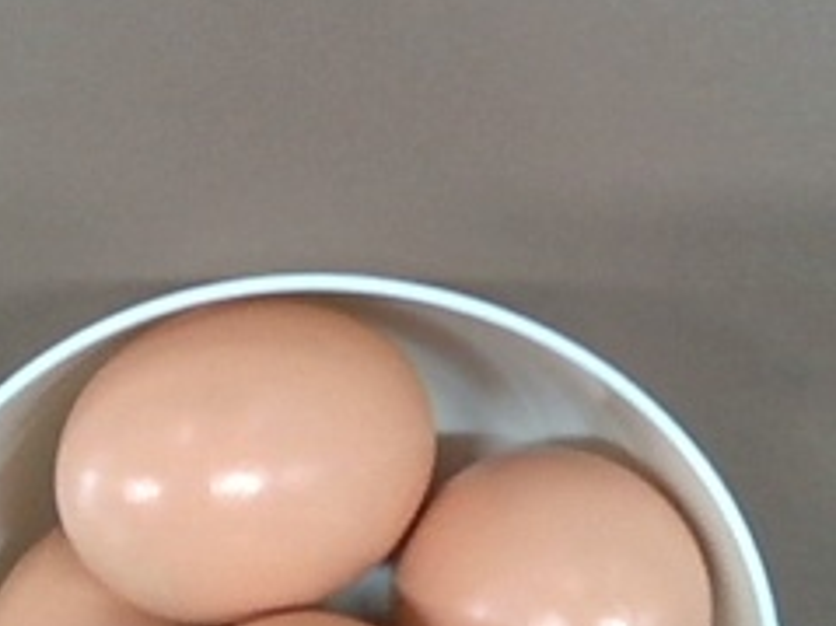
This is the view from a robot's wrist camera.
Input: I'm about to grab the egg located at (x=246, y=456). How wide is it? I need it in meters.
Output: Approximately 0.048m.
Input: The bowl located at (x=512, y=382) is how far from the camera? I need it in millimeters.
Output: The bowl located at (x=512, y=382) sits about 191mm away.
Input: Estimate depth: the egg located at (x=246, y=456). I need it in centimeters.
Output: The egg located at (x=246, y=456) sits about 16.3cm away.
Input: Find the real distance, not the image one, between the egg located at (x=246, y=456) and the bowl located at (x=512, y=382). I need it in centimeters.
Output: Estimated: 4.5cm.
